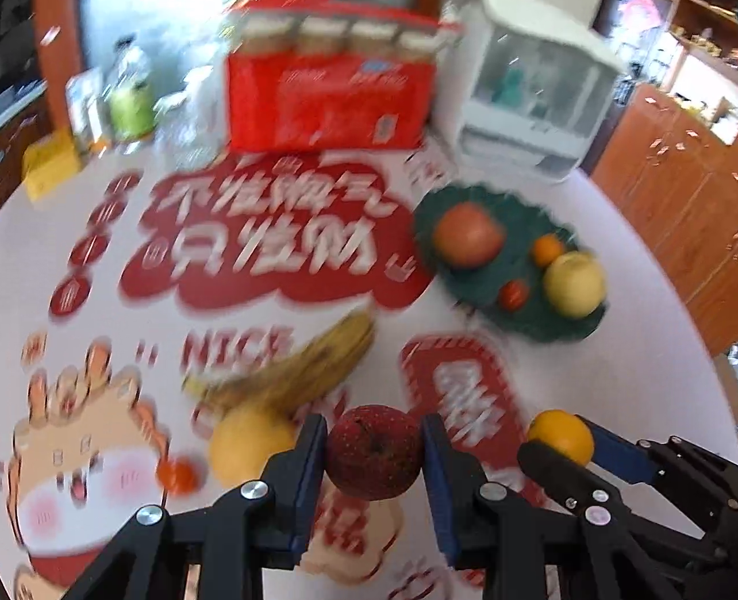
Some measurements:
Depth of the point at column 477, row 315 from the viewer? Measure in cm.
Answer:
~32.7 centimetres
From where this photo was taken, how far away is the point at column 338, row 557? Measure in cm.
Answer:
~18.0 centimetres
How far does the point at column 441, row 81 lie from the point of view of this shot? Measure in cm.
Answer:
~49.4 centimetres
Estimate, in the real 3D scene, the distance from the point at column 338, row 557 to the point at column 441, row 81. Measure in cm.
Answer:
~62.6 centimetres
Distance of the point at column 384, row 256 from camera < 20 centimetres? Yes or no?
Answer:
no
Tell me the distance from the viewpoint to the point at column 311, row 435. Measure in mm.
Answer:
~100 millimetres
